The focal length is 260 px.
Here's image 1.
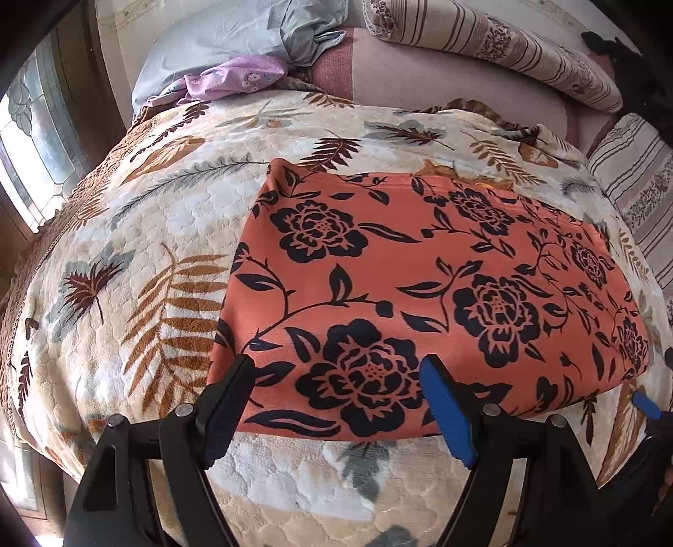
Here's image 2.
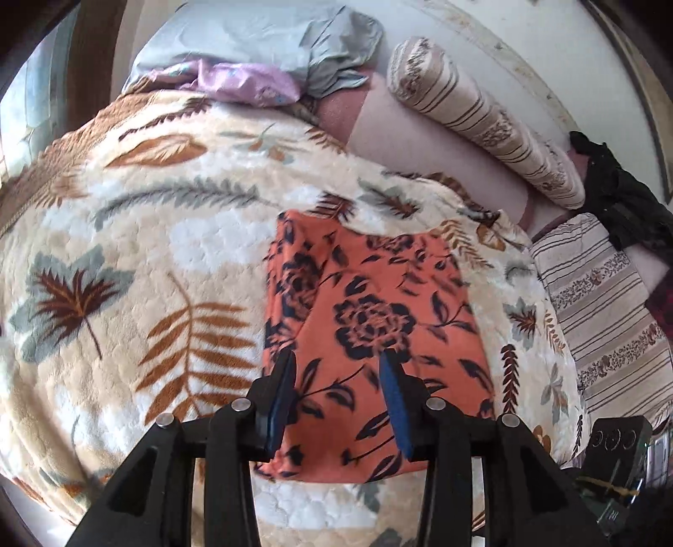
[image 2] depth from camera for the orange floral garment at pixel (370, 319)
22.0 centimetres.

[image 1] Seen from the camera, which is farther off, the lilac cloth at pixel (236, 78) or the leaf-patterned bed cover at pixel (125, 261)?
The lilac cloth.

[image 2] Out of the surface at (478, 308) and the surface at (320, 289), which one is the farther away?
The surface at (478, 308).

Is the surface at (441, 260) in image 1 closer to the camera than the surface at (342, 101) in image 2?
Yes.

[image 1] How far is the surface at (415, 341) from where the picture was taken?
14.7 centimetres.

